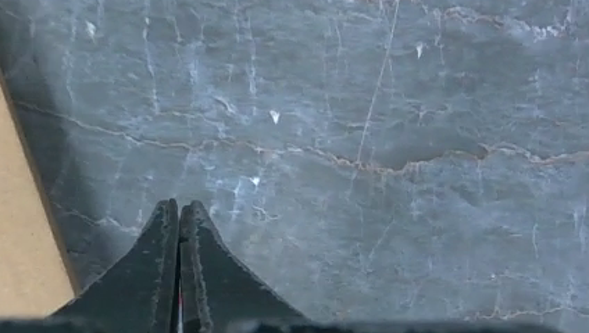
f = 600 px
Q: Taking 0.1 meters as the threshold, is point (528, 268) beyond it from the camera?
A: Yes.
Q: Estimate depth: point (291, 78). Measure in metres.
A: 0.218
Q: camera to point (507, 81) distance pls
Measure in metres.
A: 0.232
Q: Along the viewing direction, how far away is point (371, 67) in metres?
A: 0.223
